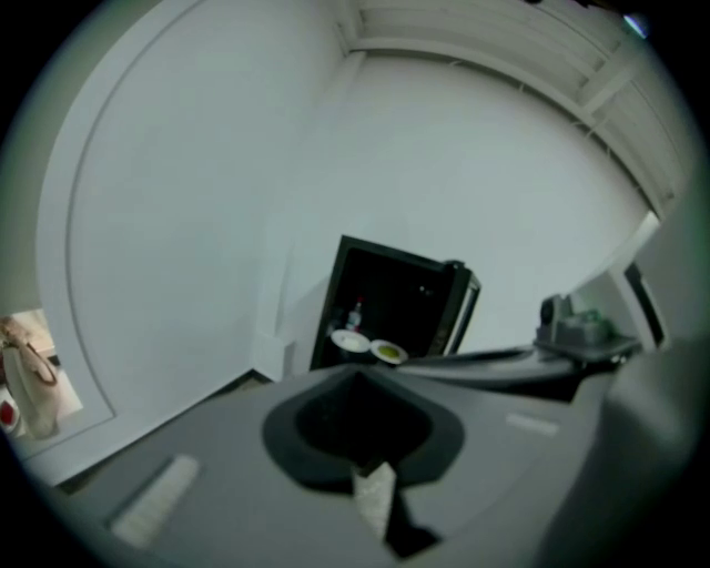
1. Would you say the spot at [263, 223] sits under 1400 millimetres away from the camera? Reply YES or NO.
YES
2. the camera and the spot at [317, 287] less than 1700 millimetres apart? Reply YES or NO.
YES
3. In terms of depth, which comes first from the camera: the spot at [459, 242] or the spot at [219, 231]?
The spot at [219, 231]
